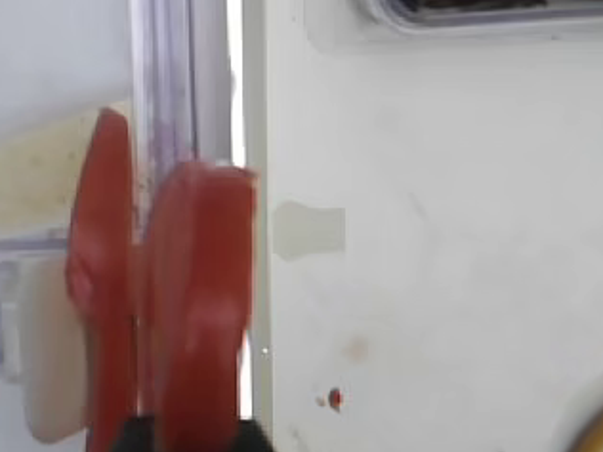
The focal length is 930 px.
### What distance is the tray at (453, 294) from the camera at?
It's roughly 25.1 cm from the lens.

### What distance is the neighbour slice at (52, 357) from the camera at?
It's roughly 19.1 cm from the lens.

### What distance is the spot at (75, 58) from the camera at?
It's roughly 23.1 cm from the lens.

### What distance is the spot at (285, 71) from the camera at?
It's roughly 23.8 cm from the lens.

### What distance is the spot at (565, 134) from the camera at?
It's roughly 24.9 cm from the lens.

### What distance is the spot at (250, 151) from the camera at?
It's roughly 23.9 cm from the lens.

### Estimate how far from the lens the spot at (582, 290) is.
Around 25.6 cm.

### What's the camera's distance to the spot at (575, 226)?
Its depth is about 25.3 cm.

